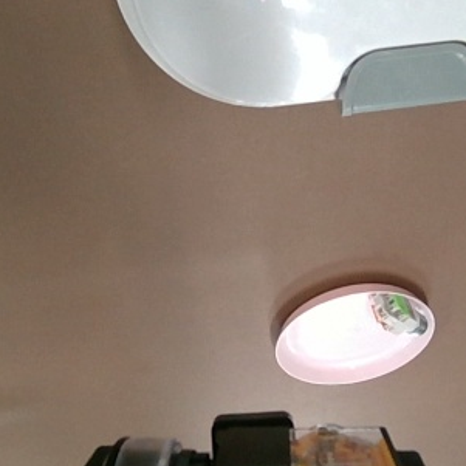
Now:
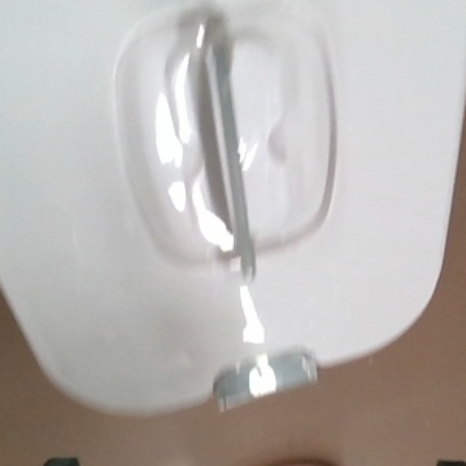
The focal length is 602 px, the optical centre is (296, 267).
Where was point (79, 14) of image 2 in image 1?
out of view
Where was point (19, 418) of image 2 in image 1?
[83, 165]
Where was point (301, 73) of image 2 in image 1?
out of view
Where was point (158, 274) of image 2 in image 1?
out of view
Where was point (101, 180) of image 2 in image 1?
out of view
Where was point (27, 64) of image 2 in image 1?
out of view
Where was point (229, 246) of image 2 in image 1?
out of view
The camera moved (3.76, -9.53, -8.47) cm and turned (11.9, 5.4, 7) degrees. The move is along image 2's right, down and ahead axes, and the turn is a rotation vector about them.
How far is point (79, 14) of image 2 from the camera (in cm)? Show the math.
Match in image 1: out of view, so can't triangulate
Estimated depth ~ 21.8 cm
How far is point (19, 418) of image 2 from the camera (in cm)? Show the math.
Match in image 1: (83, 165)
Lens distortion: small
With the camera's turn undone = (83, 165) rotated by (-11.9, -5.4, -7) degrees = (15, 320)
Parallax in y = 320 - 418 = -98 px
Pixels from centre = 320 - 267 = 53 px
Depth = (focal length * move down - pixels from centre * move ahead) / parallax = (602 * (-9.53) - 53 * (-8.47)) / (-98) = (-5737.06 - (-448.91)) / (-98) = -5288.15 / (-98) = 54.0 cm
